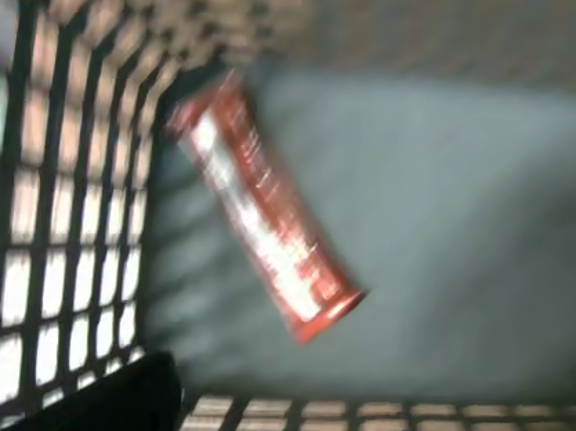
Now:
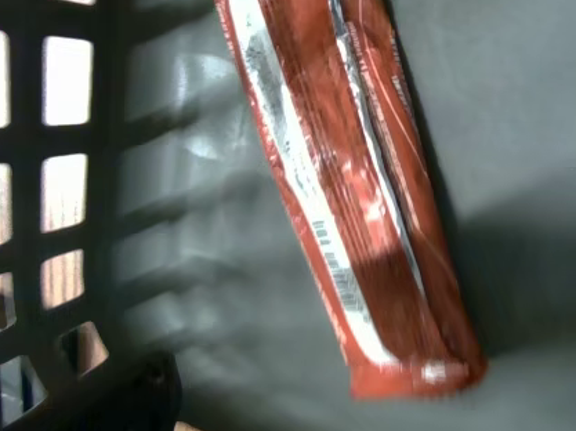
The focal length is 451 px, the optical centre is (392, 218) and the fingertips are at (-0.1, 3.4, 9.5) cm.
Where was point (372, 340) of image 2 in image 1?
[303, 306]
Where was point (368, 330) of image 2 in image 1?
[302, 299]
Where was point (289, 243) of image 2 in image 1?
[252, 278]
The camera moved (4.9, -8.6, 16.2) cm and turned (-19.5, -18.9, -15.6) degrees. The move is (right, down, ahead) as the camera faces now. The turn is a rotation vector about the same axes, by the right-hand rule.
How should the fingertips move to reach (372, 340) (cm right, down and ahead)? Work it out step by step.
Same point in image 1: (303, 306)
Lens distortion: small
Without the rotation = (303, 306) rotated by (19.5, 18.9, 15.6) degrees = (454, 145)
Shift in y = 145 - 340 = -195 px
Pixels from centre = 145 - 218 = -73 px
Depth = (focal length * move down - pixels from centre * move ahead) / shift = (451 * (-8.6) - (-73) * 16.2) / (-195) = (-3878.6 - (-1182.6)) / (-195) = -2696 / (-195) = 13.8 cm
Right of the camera = (x - centre x) * depth / focal length = (372 - 392) * 13.8 / 451 = -0.6 cm
Down from the camera = (y - centre y) * depth / focal length = (340 - 218) * 13.8 / 451 = 3.7 cm
Offset = (right, down, depth) - fingertips = (-0.6, 3.7, 13.8) - (-0.1, 3.4, 9.5) = (-0.5, 0.3, 4.3) cm
Between the fingers? no
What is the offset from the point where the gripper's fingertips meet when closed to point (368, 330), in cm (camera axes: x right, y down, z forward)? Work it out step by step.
Same point in image 1: (302, 299)
Lens distortion: small
Without the rotation = (302, 299) rotated by (19.5, 18.9, 15.6) degrees = (455, 138)
Shift in y = 138 - 330 = -192 px
Pixels from centre = 138 - 218 = -80 px
Depth = (focal length * move down - pixels from centre * move ahead) / shift = (451 * (-8.6) - (-80) * 16.2) / (-192) = (-3878.6 - (-1296)) / (-192) = -2582.6 / (-192) = 13.5 cm
Right of the camera = (x - centre x) * depth / focal length = (368 - 392) * 13.5 / 451 = -0.7 cm
Down from the camera = (y - centre y) * depth / focal length = (330 - 218) * 13.5 / 451 = 3.4 cm
Offset = (right, down, depth) - fingertips = (-0.7, 3.4, 13.5) - (-0.1, 3.4, 9.5) = (-0.6, 0.0, 4.0) cm
Between the fingers? no
